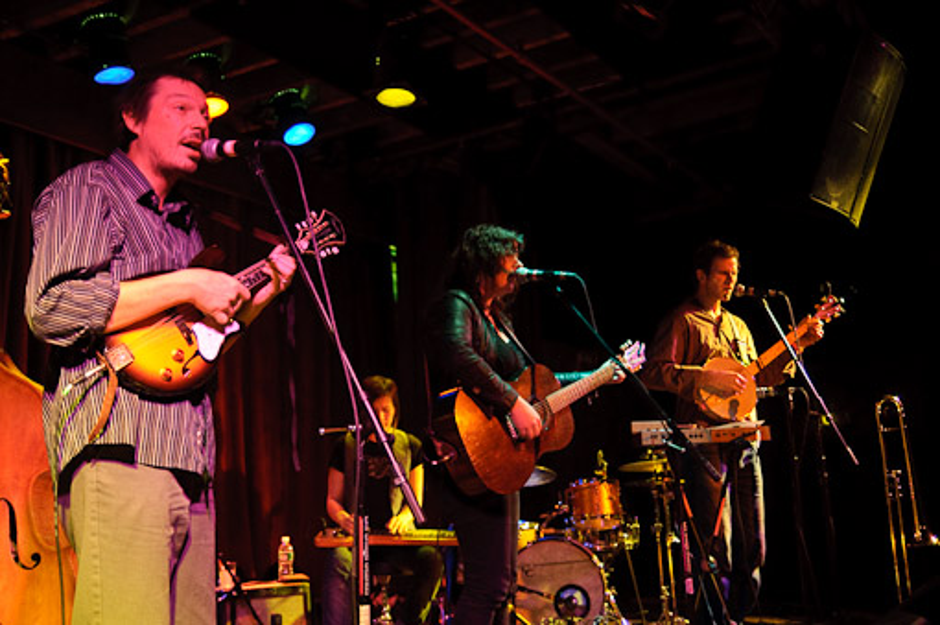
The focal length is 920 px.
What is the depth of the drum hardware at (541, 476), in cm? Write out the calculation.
Edges: (523, 487), (556, 474)
Actual size across the view ~ 23.1 cm
Apparent size = sqrt((556 - 523)**2 + (487 - 474)**2) = 35 px
Distance = focal length * actual size / apparent size = 920 * 23.1 / 35 = 607.2 cm
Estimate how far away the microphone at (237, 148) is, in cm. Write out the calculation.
Edges: (202, 158), (282, 142)
Actual size across the view ~ 23.4 cm
Apparent size = sqrt((282 - 202)**2 + (158 - 142)**2) = 82 px
Distance = focal length * actual size / apparent size = 920 * 23.4 / 82 = 262.5 cm
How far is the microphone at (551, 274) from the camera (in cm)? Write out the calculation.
Edges: (515, 272), (580, 279)
Actual size across the view ~ 30.3 cm
Apparent size = sqrt((580 - 515)**2 + (279 - 272)**2) = 65 px
Distance = focal length * actual size / apparent size = 920 * 30.3 / 65 = 428.9 cm
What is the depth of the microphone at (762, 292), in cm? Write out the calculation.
Edges: (733, 290), (784, 292)
Actual size across the view ~ 31.3 cm
Apparent size = sqrt((784 - 733)**2 + (292 - 290)**2) = 51 px
Distance = focal length * actual size / apparent size = 920 * 31.3 / 51 = 564.6 cm
